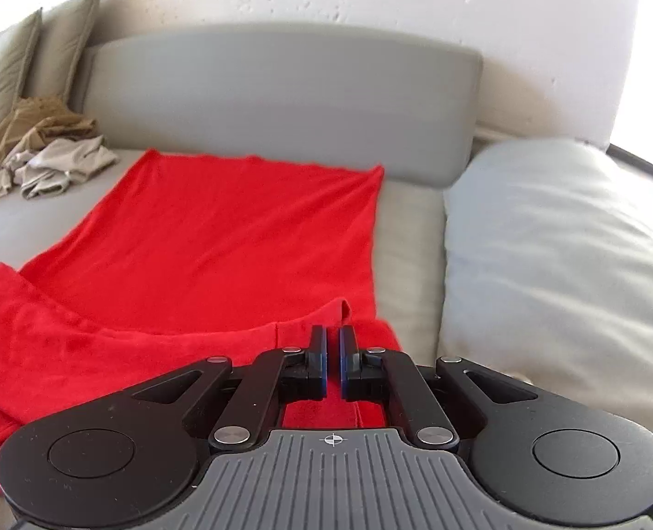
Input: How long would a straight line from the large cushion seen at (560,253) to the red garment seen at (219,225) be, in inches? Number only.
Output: 13.9
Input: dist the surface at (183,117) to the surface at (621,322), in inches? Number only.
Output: 27.4
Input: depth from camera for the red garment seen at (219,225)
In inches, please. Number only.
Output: 14.7
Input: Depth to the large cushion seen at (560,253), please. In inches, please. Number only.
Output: 10.3
